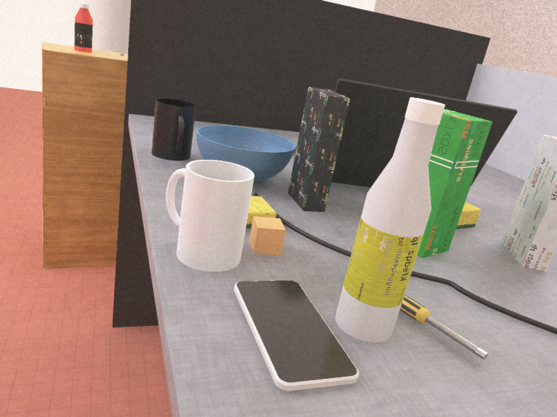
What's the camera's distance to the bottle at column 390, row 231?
around 41.1 centimetres
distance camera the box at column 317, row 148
around 72.3 centimetres
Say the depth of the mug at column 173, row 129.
around 87.2 centimetres
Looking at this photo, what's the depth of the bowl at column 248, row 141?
around 94.2 centimetres
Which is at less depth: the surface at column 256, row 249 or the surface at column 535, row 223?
the surface at column 256, row 249
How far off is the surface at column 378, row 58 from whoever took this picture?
around 137.3 centimetres
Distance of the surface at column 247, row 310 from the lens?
around 45.1 centimetres
